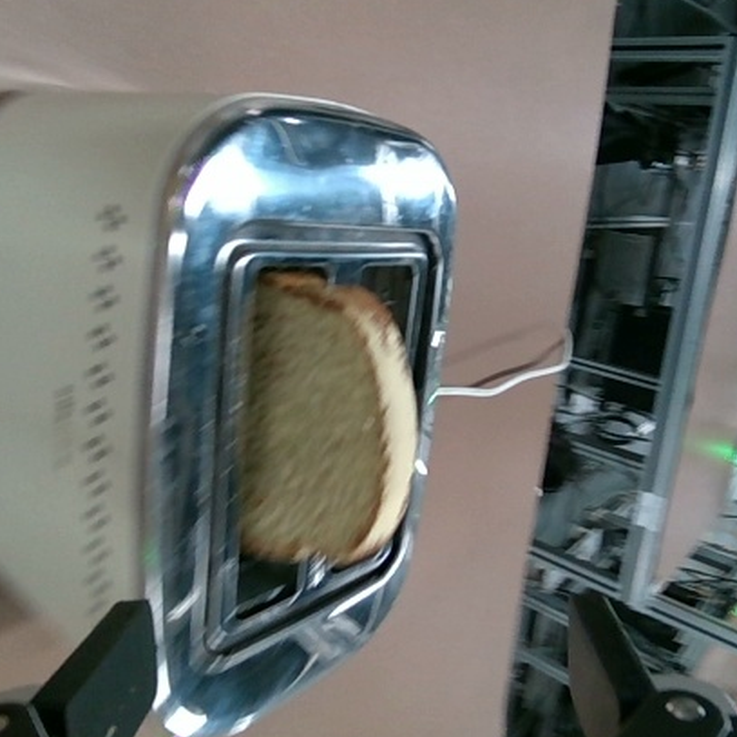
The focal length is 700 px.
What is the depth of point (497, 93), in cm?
62.8
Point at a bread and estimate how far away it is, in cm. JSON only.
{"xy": [330, 406], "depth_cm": 24.3}
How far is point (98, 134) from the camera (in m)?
0.235
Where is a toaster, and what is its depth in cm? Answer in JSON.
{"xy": [122, 220], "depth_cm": 21.9}
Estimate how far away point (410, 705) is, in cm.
76.7
